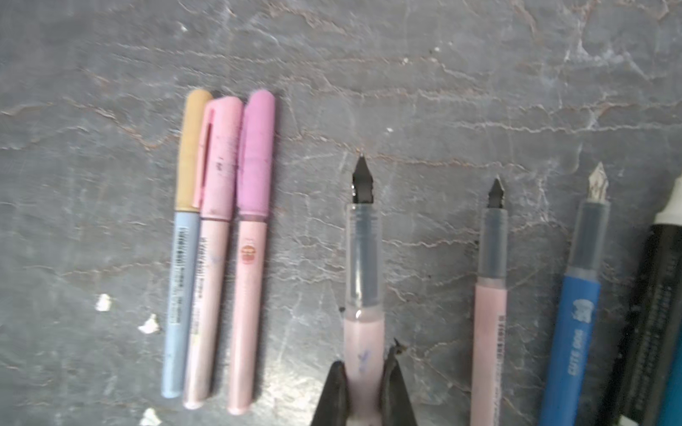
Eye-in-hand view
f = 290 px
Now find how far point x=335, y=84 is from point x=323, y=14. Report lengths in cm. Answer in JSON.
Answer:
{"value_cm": 4.0}
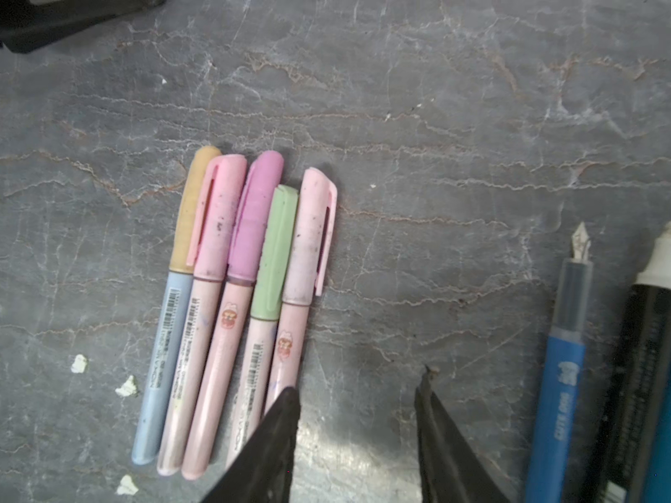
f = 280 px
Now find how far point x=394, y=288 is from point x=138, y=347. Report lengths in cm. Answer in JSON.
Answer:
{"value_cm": 13.1}
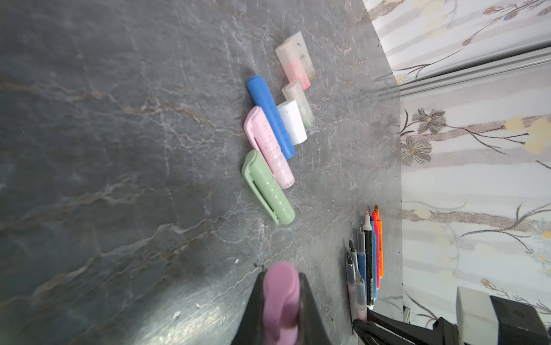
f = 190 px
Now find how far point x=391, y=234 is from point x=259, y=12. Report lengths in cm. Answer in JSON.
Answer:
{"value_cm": 52.2}
